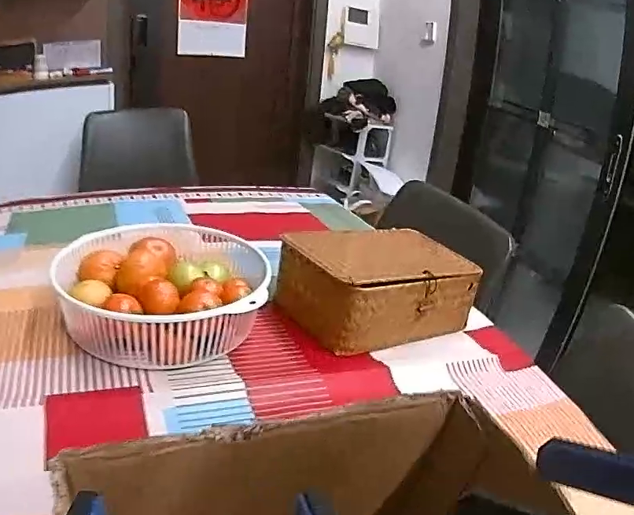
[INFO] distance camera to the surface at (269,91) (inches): 93.6
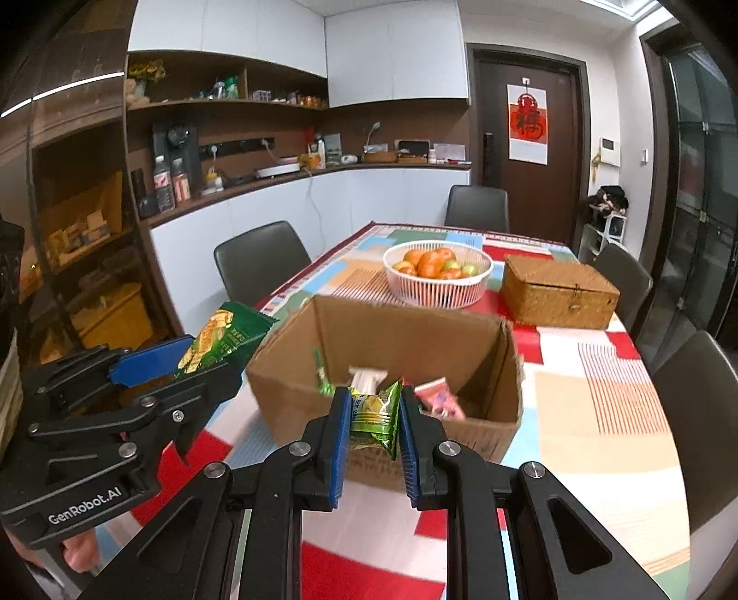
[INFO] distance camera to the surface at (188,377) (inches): 3.8
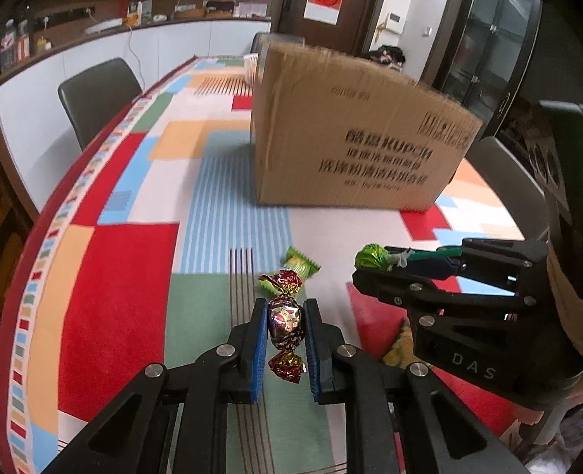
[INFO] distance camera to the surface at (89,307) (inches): 5.3
